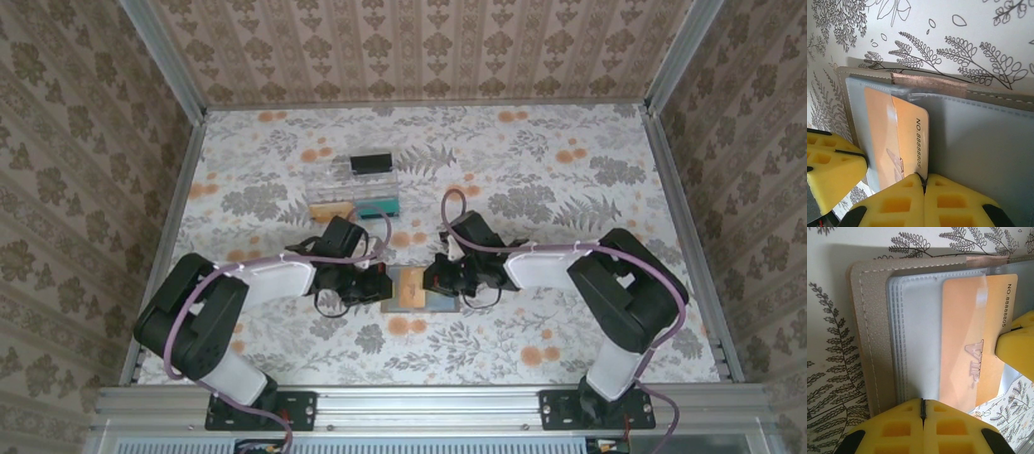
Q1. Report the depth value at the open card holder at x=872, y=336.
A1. 0.068 m

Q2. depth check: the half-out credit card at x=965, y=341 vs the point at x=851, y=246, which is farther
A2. the half-out credit card at x=965, y=341

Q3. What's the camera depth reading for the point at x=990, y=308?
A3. 0.102 m

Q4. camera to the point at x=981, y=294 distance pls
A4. 0.094 m

